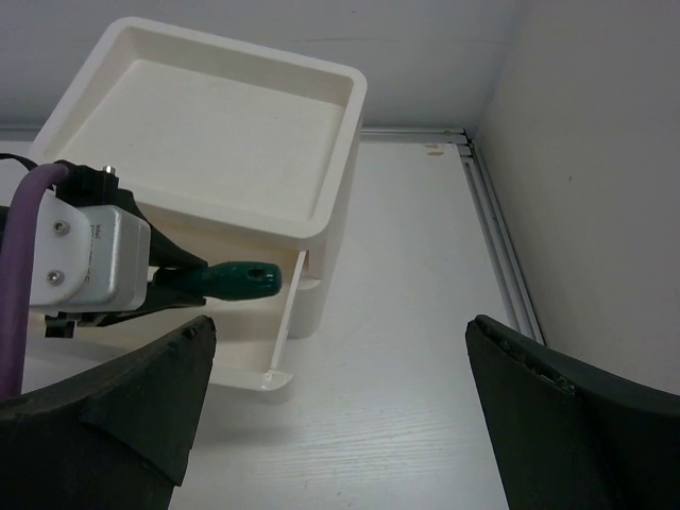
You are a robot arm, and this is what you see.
Q1. What's the range from the camera to the surface at 175,482?
A. 17.2 centimetres B. 11.4 centimetres
A1. B

Q2. i need the depth for the surface at 74,203
A. 25.6 centimetres B. 16.8 centimetres
A2. B

Q3. So how far away from us is the surface at 352,120 in this picture?
A. 39.1 centimetres B. 21.1 centimetres C. 11.4 centimetres D. 6.1 centimetres
A3. A

Q4. ok so the surface at 376,337 and the surface at 344,160, which one is further away from the camera in this shot
A. the surface at 376,337 B. the surface at 344,160
A4. A

Q5. Give the 3D distance separating the surface at 344,160 and the surface at 74,203.
A. 24.2 centimetres B. 35.7 centimetres C. 78.1 centimetres D. 52.8 centimetres
A5. A

